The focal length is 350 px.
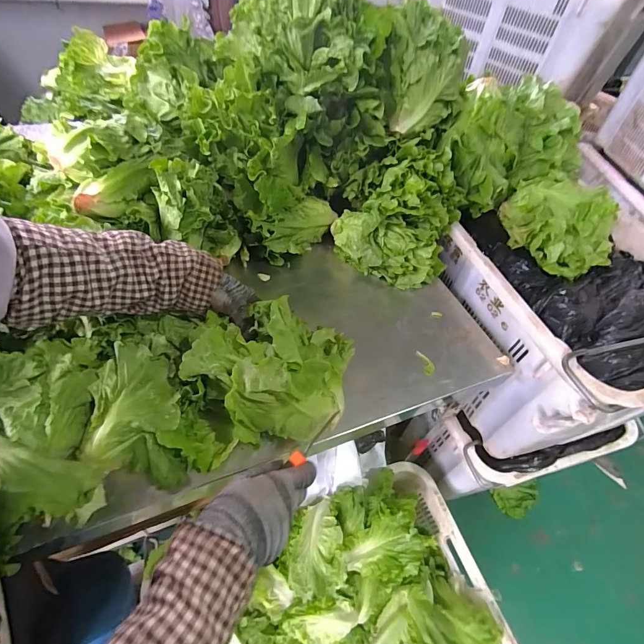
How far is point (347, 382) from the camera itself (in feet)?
1.768

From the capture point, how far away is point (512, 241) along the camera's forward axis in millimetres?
762

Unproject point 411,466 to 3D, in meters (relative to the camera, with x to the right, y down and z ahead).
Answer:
(0.229, 0.370, 0.896)

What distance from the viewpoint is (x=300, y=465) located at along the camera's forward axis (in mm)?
375

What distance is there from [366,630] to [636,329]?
28.72 inches

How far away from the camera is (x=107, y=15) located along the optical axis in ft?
6.174

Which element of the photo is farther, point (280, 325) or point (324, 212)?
point (324, 212)

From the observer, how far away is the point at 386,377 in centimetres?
54.6

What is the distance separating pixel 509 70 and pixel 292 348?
1407mm

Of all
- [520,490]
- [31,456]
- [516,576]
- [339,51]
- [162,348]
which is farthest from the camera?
[520,490]

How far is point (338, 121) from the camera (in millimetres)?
628

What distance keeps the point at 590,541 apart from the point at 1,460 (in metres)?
1.598

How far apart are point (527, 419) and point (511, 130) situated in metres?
0.586

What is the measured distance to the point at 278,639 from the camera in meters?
0.668

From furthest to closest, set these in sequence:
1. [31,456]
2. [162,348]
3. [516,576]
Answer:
[516,576] > [162,348] > [31,456]

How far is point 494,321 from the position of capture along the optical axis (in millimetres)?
665

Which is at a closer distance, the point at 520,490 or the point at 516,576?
the point at 516,576

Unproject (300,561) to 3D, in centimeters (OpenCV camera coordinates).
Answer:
(-3.9, 43.4, 63.4)

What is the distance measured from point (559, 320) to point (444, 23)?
0.585 metres

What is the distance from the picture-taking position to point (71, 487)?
36.2 cm

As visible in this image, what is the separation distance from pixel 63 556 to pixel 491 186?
3.335 feet

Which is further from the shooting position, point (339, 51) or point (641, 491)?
point (641, 491)

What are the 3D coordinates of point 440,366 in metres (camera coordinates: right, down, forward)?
(0.193, 0.073, 0.567)
